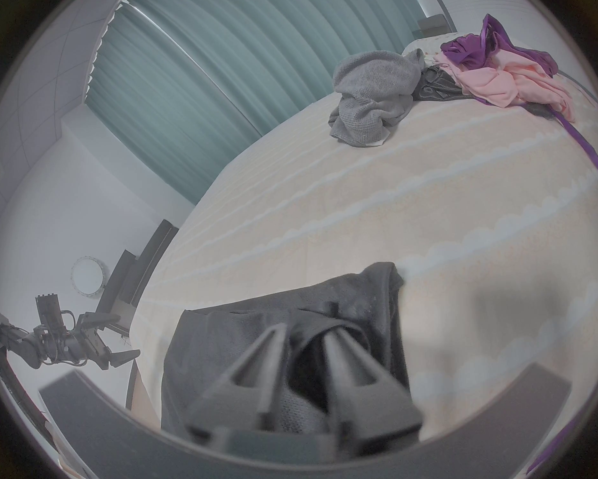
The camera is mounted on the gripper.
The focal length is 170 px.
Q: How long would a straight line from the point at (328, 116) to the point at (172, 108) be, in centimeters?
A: About 183.3 cm
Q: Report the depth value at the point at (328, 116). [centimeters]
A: About 44.5 cm
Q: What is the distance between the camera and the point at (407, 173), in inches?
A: About 5.7 in
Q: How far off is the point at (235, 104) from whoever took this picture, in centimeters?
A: About 116.3 cm
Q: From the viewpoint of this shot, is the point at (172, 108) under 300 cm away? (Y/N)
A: Y
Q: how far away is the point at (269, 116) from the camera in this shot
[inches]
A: About 49.0 in
